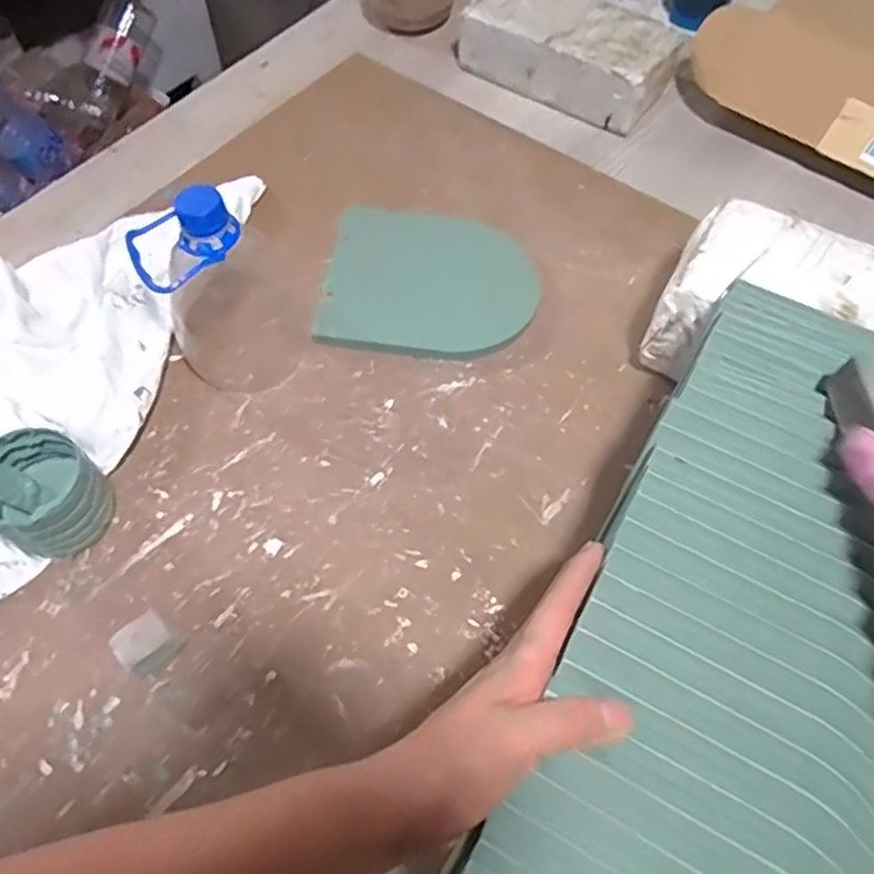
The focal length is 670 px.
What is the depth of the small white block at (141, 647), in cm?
39.7
